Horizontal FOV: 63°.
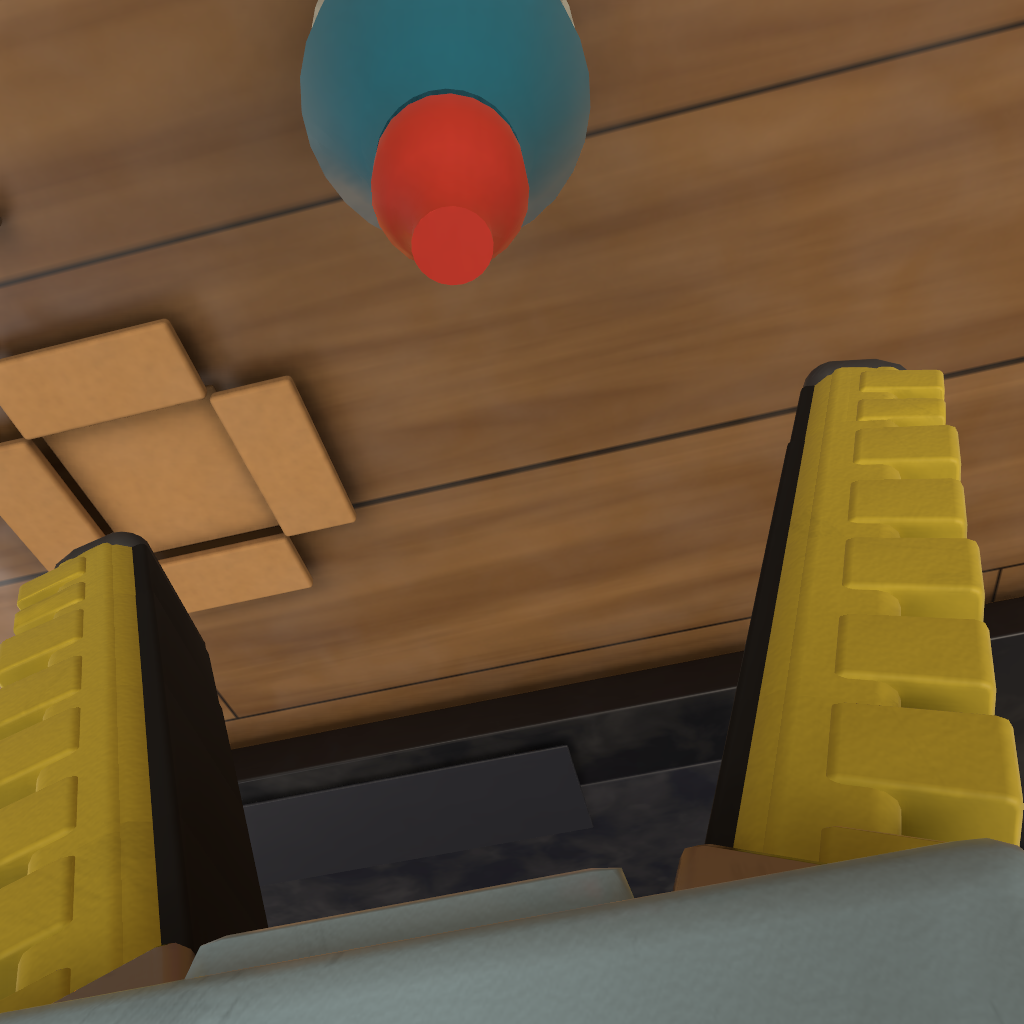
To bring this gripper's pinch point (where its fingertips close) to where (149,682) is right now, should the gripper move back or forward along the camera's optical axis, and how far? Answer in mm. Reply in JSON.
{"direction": "back", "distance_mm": 38}

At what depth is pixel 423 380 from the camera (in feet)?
1.151

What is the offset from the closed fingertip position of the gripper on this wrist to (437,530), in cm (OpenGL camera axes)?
(-3.1, -0.7, -26.7)

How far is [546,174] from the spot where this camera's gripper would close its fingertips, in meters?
0.076

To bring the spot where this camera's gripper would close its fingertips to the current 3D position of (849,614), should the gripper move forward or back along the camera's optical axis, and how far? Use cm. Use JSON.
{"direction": "back", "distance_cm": 6.2}

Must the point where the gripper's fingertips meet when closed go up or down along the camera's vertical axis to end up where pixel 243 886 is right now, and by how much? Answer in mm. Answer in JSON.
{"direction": "down", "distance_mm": 41}

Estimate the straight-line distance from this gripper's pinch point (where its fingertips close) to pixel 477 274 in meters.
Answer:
0.041

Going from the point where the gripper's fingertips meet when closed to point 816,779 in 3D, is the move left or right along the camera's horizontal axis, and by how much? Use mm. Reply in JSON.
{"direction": "right", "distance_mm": 29}

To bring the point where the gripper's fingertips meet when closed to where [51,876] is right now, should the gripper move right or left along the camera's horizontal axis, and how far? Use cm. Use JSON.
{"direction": "left", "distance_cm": 3.7}

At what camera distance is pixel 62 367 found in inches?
12.65

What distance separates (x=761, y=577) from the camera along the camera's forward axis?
0.297ft

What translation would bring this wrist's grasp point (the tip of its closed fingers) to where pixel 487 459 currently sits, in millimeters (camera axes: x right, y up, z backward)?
(-6, 26, -241)

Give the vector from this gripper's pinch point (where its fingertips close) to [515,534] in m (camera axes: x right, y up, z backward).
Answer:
(0.007, -0.009, -0.273)

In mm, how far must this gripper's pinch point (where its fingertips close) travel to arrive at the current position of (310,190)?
205

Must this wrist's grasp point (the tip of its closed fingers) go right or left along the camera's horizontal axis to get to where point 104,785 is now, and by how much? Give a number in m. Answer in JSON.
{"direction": "left", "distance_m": 0.036}

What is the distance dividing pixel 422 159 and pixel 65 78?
211mm

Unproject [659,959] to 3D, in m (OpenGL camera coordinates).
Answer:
(0.008, -0.024, -0.045)

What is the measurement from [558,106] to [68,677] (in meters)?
0.132

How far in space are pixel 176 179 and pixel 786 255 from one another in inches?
8.99

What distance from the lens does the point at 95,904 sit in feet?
0.236
